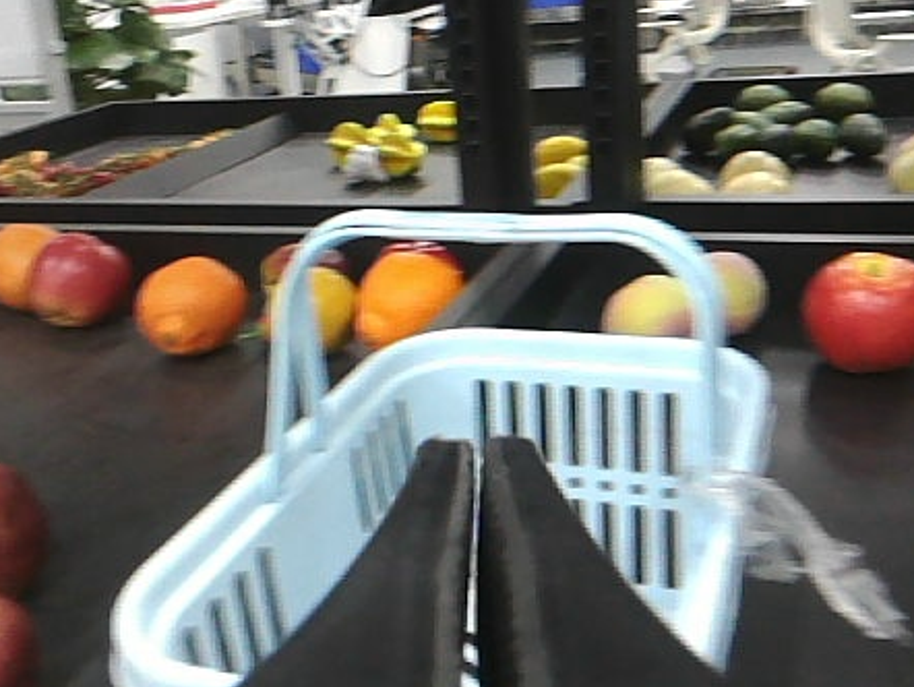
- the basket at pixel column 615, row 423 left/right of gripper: right
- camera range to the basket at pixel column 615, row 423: 52 centimeters
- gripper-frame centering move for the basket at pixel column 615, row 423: right 8 centimeters and down 20 centimeters
